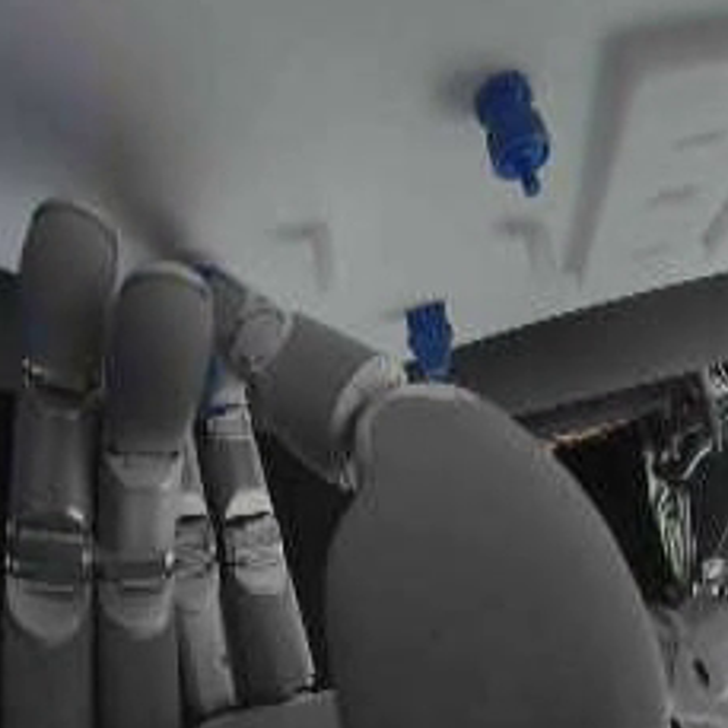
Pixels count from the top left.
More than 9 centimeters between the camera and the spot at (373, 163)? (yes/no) Yes.
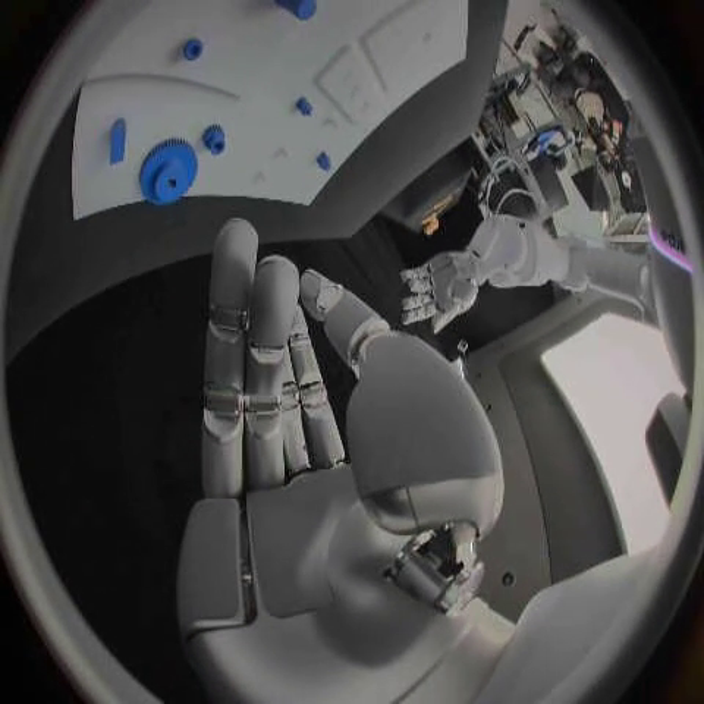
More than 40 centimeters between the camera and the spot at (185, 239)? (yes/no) No.
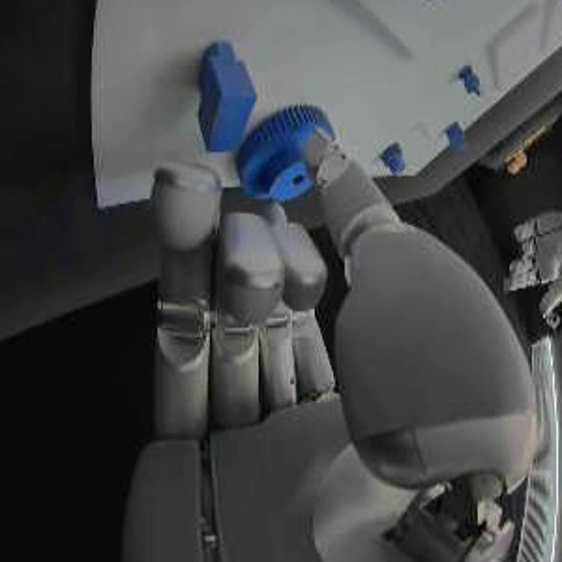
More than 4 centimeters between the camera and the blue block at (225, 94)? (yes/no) Yes.
